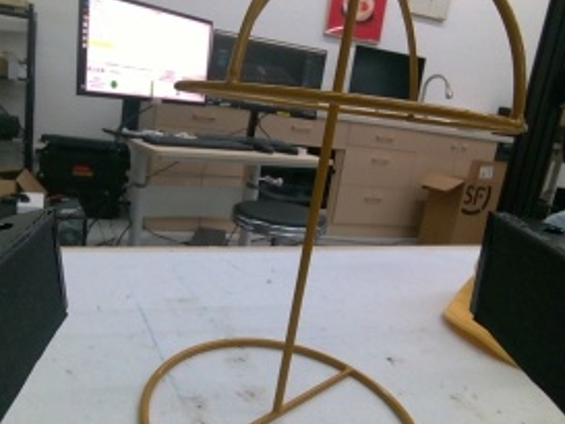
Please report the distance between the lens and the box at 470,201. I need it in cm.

317.4

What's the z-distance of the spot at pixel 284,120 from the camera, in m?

2.959

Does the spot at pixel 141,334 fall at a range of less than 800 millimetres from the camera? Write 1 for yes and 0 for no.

1

